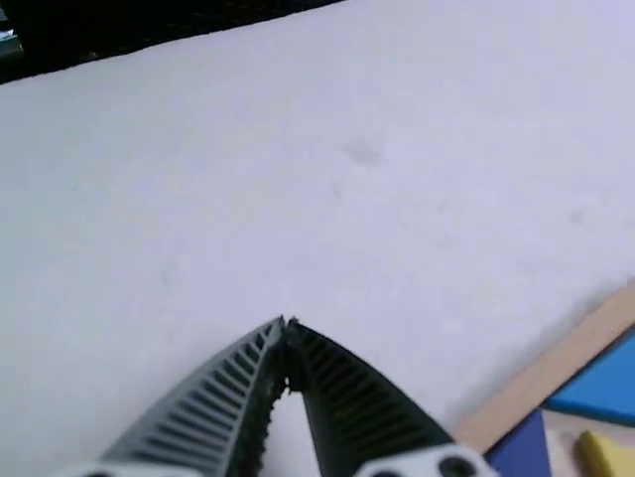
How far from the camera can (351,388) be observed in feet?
0.332

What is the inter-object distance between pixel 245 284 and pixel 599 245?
0.442 feet

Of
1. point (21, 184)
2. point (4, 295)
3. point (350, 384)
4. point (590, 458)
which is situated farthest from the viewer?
point (21, 184)

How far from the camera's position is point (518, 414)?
134mm

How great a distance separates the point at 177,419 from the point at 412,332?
0.294 feet

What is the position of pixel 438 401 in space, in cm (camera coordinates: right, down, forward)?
(3.8, 5.2, 14.2)

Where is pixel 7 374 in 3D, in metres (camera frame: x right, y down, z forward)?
(-0.105, 0.046, 0.152)

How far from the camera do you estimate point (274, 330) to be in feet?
0.402

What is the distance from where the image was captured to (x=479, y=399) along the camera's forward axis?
14.1 centimetres

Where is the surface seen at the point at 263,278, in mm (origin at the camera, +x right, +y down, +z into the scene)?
(-20, 15, 169)

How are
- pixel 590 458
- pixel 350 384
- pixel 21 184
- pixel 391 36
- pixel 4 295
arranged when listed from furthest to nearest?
pixel 391 36 → pixel 21 184 → pixel 4 295 → pixel 590 458 → pixel 350 384

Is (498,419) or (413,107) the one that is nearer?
(498,419)

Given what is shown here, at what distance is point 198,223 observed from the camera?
7.24 inches

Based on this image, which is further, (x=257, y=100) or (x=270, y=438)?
(x=257, y=100)

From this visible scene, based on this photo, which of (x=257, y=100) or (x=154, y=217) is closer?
(x=154, y=217)

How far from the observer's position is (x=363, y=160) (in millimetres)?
199

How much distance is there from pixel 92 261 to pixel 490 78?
0.203 metres

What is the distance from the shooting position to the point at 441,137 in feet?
0.672

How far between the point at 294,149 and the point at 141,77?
98mm

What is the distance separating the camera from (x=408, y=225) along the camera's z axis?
0.588 feet

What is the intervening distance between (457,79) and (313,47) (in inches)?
3.11

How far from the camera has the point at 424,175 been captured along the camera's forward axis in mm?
193

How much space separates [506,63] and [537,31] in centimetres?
3.5
